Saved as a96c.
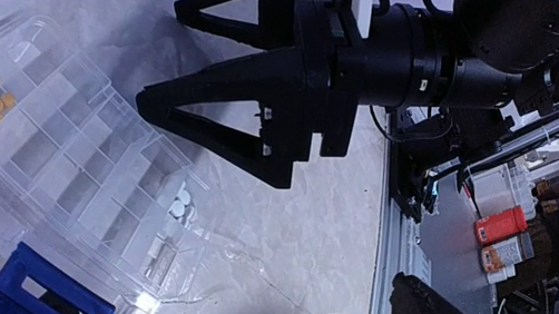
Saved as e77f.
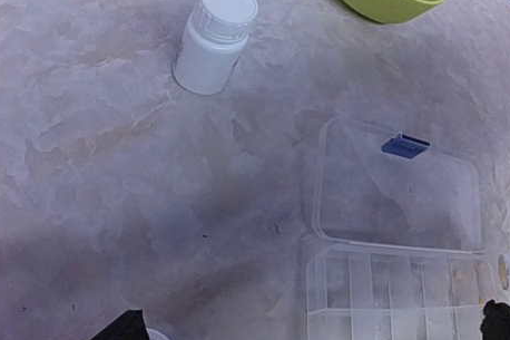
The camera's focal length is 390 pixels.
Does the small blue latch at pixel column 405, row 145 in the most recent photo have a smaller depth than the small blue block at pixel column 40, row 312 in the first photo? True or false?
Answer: false
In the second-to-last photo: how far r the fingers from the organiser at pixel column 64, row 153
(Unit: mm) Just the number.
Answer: 104
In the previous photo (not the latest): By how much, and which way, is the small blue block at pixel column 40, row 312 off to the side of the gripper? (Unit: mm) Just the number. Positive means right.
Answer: -39
